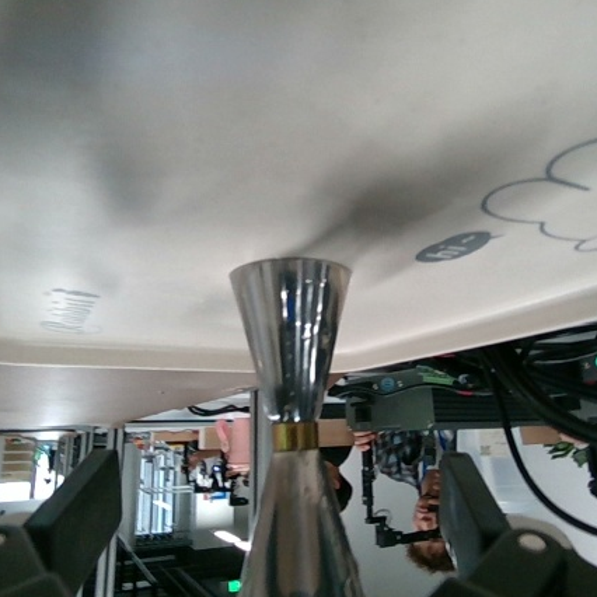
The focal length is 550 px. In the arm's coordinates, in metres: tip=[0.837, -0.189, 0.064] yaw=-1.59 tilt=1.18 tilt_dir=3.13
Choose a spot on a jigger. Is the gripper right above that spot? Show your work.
Jigger: pixel (293, 412)
Where the gripper would land: (279, 464)
Gap right in the image ≈ 0.005 m
Gap up in the image ≈ 0.002 m
Image right, in the arm's axes = (cos(yaw), sin(yaw)) = (cos(-1.59), sin(-1.59)) = (-0.019, -1.000)
Image up, in the arm's axes = (-sin(yaw), cos(yaw)) = (1.000, -0.019)
Move = gap right × image right + gap up × image up = 0.005 × (-0.019, -1.000) + 0.002 × (1.000, -0.019) = (0.002, -0.005) m
New position = tip + move = (0.837, -0.189) + (0.002, -0.005) = (0.839, -0.194) m
Length of the move = √(0.002² + (-0.005)²) = 0.005 m
Lined up (within 0.02 m)? 0.005 < 0.02, so yes
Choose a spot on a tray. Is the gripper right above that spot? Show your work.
Tray: pixel (140, 146)
Where the gripper would land: (279, 464)
Gap right in the image ≈ -0.018 m
Gap up in the image ≈ 0.086 m
Image right, in the arm's axes = (cos(yaw), sin(yaw)) = (cos(-1.59), sin(-1.59)) = (-0.019, -1.000)
Image up, in the arm's axes = (-sin(yaw), cos(yaw)) = (1.000, -0.019)
Move = gap right × image right + gap up × image up = -0.018 × (-0.019, -1.000) + 0.086 × (1.000, -0.019) = (0.086, 0.016) m
New position = tip + move = (0.837, -0.189) + (0.086, 0.016) = (0.923, -0.173) m
Length of the move = √(0.086² + 0.016²) = 0.087 m
Lined up (within 0.02 m)? 0.087 ≥ 0.02, so no
